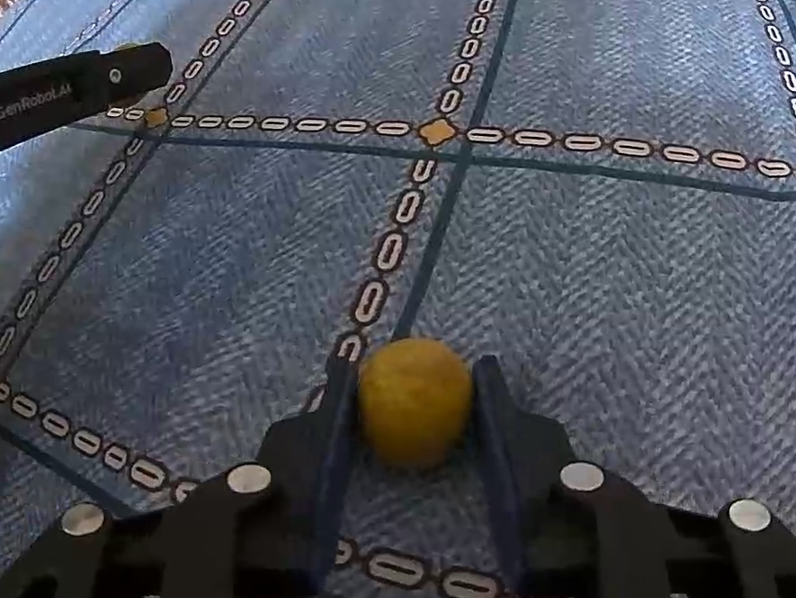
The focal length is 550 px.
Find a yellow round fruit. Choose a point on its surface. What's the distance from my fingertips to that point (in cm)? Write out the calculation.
Where the fingertips would meet: at (414, 387), depth ≈ 12.9 cm
Yellow round fruit: at (416, 401), depth ≈ 10.2 cm
Forward = object depth - fingertip depth = 10.2 - 12.9 = -2.7 cm
Right of the fingertips ≈ 0.0 cm
Down from the fingertips ≈ -0.5 cm
Straight-line distance = √(forward² + right² + down²) = √((-2.7)² + 0.0² + (-0.5)²) = 2.7 cm
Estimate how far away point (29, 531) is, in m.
0.113
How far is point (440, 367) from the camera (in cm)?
10.6
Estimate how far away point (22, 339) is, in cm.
15.5
